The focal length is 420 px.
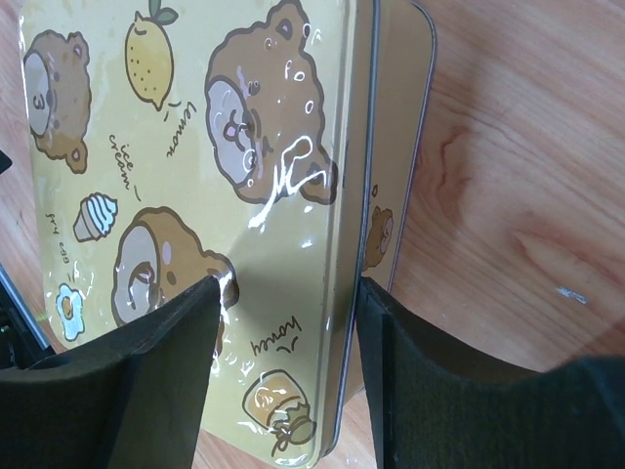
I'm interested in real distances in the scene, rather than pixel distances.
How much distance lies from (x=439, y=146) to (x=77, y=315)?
195 millimetres

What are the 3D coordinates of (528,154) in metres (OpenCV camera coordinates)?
(0.077, -0.028, 0.150)

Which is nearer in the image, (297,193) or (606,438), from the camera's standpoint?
(606,438)

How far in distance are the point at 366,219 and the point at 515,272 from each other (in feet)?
0.212

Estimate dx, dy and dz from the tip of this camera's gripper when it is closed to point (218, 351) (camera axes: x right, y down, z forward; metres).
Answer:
(-0.028, 0.027, 0.014)

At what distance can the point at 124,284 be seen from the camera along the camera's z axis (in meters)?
0.188

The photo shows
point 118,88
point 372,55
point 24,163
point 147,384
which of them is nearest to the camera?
point 147,384

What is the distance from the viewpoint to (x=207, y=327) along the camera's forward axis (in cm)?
12.6

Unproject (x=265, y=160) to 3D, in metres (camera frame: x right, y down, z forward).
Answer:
(-0.015, -0.024, 0.135)

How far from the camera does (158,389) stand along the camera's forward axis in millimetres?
85

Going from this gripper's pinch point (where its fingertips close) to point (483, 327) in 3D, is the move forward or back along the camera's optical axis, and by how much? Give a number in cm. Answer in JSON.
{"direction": "forward", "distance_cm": 2.0}

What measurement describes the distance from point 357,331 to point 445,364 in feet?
0.236

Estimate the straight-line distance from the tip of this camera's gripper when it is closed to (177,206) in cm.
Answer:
5.4

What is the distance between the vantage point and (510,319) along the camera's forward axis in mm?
163

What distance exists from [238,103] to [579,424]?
127 millimetres

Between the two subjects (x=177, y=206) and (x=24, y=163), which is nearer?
(x=177, y=206)

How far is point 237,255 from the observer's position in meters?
0.149

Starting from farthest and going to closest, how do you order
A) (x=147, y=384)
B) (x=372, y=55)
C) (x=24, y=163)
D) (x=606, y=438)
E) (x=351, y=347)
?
(x=24, y=163) → (x=351, y=347) → (x=372, y=55) → (x=147, y=384) → (x=606, y=438)

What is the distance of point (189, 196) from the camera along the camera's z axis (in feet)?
0.515

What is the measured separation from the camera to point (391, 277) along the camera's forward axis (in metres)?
0.175

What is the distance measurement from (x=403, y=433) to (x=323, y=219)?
0.065m

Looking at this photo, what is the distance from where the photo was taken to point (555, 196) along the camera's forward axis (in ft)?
0.484

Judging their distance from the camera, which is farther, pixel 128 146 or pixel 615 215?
pixel 128 146

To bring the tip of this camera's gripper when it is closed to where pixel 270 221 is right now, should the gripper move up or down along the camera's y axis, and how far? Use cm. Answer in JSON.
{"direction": "up", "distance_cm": 2.3}

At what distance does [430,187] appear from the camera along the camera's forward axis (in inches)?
6.77

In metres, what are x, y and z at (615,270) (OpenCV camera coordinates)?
(0.101, 0.012, 0.141)
